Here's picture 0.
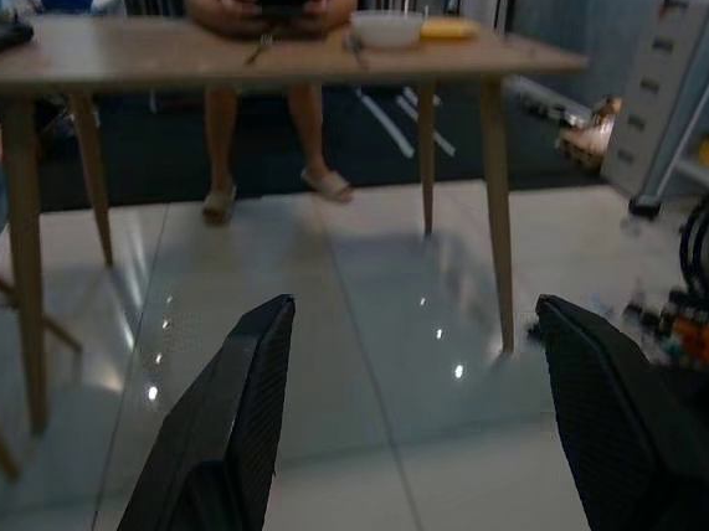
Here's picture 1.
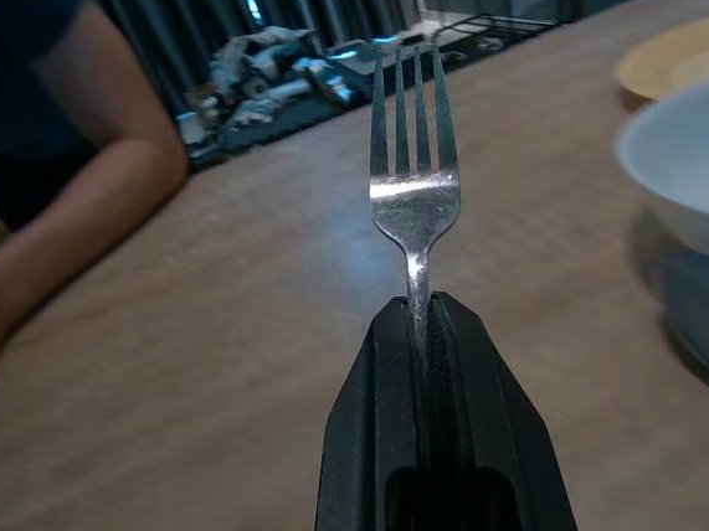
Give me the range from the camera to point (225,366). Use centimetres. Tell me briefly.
Roughly 24.5 cm.

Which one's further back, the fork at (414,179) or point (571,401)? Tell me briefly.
It's point (571,401).

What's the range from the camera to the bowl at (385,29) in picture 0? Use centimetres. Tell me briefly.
88.5 cm.

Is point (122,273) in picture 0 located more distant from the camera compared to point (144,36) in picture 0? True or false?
true

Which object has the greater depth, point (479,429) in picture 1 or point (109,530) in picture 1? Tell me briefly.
Point (109,530) in picture 1, I'd say.

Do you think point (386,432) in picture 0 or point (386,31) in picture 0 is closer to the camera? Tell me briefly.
Point (386,31) in picture 0.

